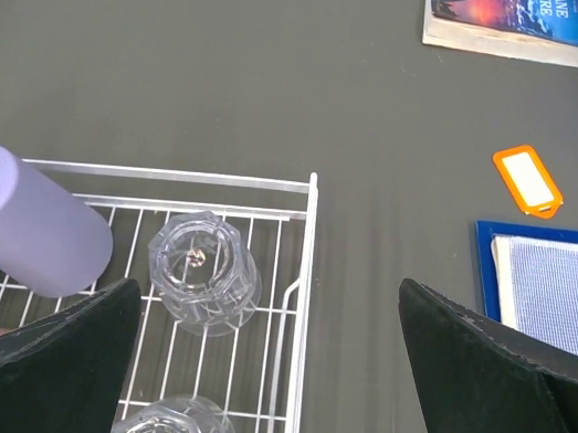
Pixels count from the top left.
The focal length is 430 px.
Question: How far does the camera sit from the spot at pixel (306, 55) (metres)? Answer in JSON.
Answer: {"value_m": 0.54}

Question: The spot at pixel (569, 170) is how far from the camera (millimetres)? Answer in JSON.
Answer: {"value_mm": 478}

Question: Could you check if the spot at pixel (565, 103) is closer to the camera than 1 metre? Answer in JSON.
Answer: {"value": true}

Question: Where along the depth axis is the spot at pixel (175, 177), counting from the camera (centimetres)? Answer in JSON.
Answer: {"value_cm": 36}

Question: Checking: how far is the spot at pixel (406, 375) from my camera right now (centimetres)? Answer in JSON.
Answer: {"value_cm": 39}

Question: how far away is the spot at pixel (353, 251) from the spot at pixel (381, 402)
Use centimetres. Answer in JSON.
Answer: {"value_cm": 14}

